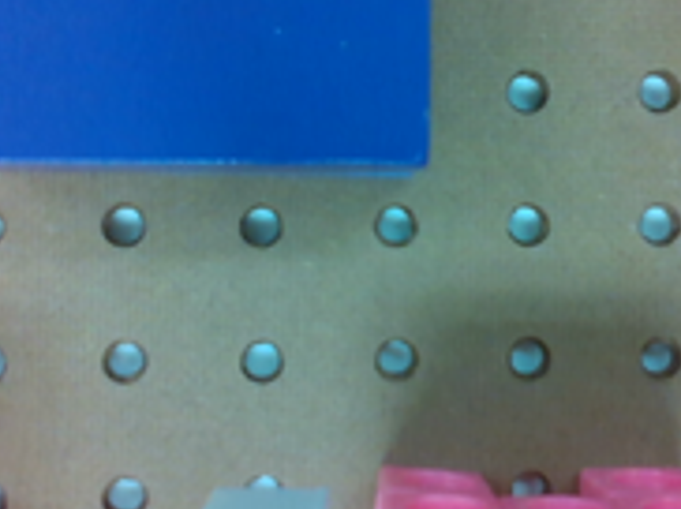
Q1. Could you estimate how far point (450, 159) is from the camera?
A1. 22 cm

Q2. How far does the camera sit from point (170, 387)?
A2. 22 cm

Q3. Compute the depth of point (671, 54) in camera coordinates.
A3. 22 cm

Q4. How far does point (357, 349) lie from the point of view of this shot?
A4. 22 cm

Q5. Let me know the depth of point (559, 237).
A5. 22 cm

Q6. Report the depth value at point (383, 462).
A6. 22 cm

